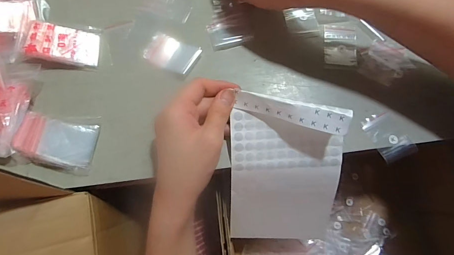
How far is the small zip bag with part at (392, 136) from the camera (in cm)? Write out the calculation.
Edge pixels: (372, 114), (403, 157)
True size ~ 5.9 cm
Size in the image = sqrt((403 - 372)**2 + (157 - 114)**2) = 53 px
Focal length ~ 280 px
Distance from the camera = focal length * true size / size in the image = 280 * 5.9 / 53 = 31.2 cm
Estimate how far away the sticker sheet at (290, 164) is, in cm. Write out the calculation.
Edge pixels: (290, 100), (290, 239)
True size ~ 15.9 cm
Size in the image = 239 - 100 = 139 px
Distance from the camera = focal length * true size / size in the image = 280 * 15.9 / 139 = 32.0 cm
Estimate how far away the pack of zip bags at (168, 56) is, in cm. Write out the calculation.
Edge pixels: (146, 45), (195, 64)
True size ~ 6.5 cm
Size in the image = sqrt((195 - 146)**2 + (64 - 45)**2) = 53 px
Distance from the camera = focal length * true size / size in the image = 280 * 6.5 / 53 = 34.3 cm
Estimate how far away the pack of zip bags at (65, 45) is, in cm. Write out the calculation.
Edge pixels: (24, 37), (99, 52)
True size ~ 9.6 cm
Size in the image = sqrt((99 - 24)**2 + (52 - 37)**2) = 76 px
Distance from the camera = focal length * true size / size in the image = 280 * 9.6 / 76 = 35.4 cm
